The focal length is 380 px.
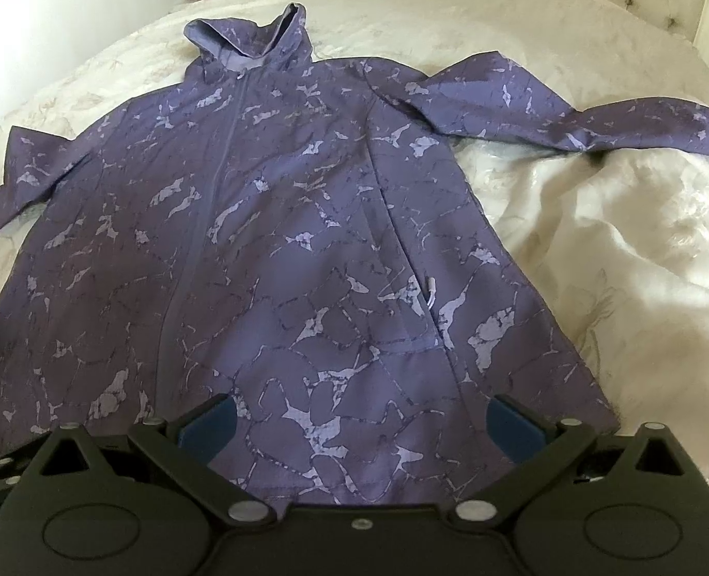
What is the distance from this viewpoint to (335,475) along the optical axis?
0.539 ft

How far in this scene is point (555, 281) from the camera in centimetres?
23.3

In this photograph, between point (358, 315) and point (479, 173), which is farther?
point (479, 173)

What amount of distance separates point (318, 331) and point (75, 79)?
0.790m

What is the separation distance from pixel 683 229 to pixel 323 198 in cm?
26.3

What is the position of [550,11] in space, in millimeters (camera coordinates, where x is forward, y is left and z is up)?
(638, -442, 657)

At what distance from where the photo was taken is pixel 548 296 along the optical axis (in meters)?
0.228

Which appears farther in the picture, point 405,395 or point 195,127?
point 195,127

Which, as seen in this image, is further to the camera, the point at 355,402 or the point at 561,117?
the point at 561,117

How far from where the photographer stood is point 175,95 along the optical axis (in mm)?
409

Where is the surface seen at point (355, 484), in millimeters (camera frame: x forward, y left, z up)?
(162, 0, -90)

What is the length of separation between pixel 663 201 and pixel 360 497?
0.295m

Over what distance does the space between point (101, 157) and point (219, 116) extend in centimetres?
14.2

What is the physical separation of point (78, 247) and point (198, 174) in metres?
0.123

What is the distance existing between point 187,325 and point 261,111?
0.266 metres

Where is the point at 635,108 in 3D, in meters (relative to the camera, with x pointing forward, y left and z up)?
(0.314, -0.311, 0.211)

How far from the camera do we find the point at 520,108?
35.0cm

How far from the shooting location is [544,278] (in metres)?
0.238

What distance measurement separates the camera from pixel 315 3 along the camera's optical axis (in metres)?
0.694

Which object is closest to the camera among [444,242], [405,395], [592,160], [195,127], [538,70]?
[405,395]

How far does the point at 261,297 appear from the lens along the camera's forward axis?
0.224 m

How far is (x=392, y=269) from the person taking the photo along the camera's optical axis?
0.230m

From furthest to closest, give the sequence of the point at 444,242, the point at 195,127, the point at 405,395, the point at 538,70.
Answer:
1. the point at 538,70
2. the point at 195,127
3. the point at 444,242
4. the point at 405,395
